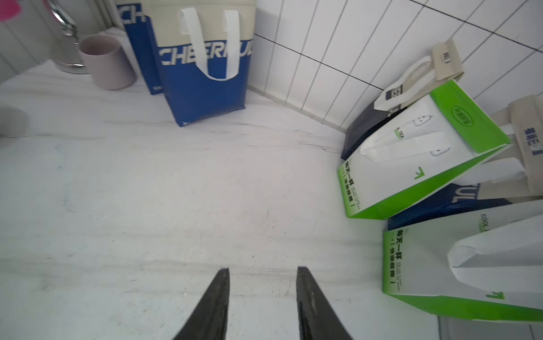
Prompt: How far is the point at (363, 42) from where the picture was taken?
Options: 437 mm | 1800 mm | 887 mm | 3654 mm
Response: 437 mm

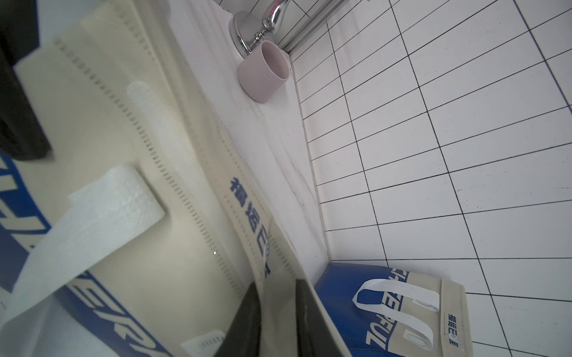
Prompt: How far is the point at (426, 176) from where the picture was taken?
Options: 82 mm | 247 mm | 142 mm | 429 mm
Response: 429 mm

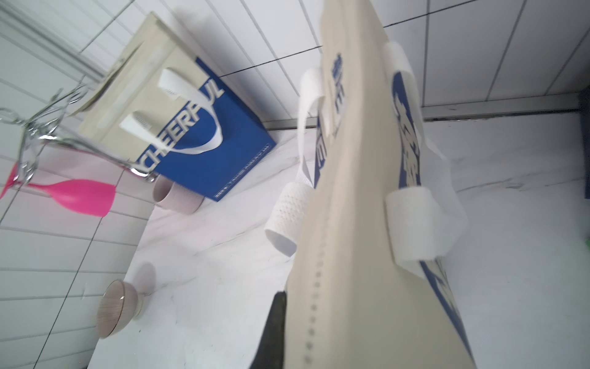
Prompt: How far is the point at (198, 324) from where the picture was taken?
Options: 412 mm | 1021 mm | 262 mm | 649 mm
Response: 412 mm

